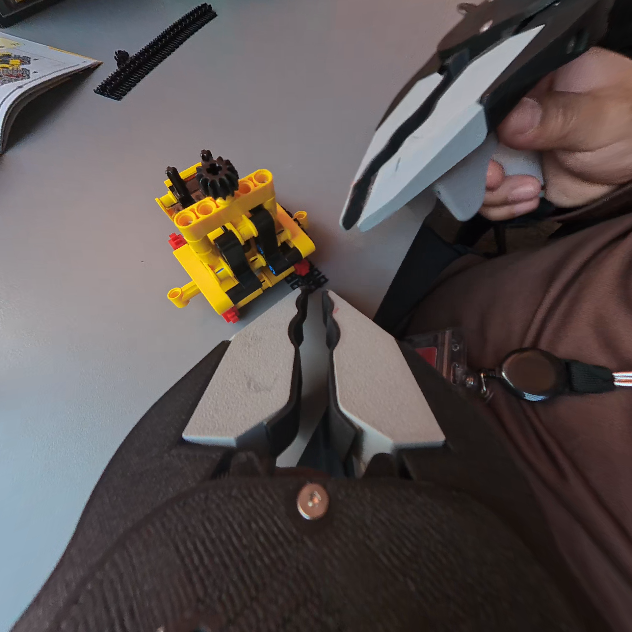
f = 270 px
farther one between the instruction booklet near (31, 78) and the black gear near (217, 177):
The instruction booklet
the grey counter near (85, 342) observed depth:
0.141 m
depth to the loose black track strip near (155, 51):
0.231 m
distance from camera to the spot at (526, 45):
0.105 m
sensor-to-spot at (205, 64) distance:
0.235 m
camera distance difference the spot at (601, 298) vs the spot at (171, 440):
0.096 m
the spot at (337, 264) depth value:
0.172 m
